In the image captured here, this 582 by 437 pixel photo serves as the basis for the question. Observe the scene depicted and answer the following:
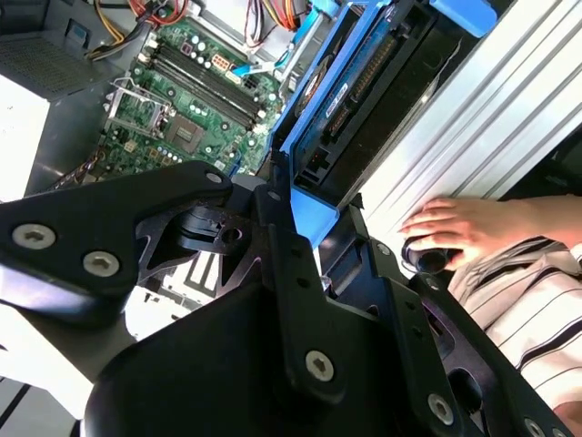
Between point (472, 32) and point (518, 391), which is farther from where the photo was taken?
point (472, 32)

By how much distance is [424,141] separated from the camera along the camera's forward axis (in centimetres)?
46.9

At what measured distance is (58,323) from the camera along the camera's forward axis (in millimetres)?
63

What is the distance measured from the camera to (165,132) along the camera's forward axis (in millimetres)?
460

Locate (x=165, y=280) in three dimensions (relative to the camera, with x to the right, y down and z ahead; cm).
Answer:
(-15.3, 7.8, 44.0)

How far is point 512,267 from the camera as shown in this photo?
701 mm

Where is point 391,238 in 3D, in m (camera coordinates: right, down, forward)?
(0.156, 0.033, 0.551)

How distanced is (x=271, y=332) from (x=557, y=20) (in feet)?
1.63

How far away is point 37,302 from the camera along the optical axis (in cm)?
6.1

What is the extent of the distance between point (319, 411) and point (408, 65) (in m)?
0.11

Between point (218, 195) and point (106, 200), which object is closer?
point (106, 200)

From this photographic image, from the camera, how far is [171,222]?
0.342ft

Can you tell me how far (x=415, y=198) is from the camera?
1.691ft

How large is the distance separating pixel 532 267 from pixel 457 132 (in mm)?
366

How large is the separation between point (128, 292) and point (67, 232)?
0.02 meters

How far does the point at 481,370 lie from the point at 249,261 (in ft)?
0.22

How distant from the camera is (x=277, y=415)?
60 millimetres

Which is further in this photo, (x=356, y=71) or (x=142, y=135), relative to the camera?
(x=142, y=135)

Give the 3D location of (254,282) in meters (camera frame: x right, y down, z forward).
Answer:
(-0.008, 0.016, 0.086)

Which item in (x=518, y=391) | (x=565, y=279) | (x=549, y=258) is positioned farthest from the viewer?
(x=549, y=258)

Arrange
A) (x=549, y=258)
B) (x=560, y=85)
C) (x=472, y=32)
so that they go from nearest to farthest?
(x=472, y=32) < (x=560, y=85) < (x=549, y=258)

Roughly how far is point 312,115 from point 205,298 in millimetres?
353

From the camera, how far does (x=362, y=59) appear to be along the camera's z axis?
0.422 ft
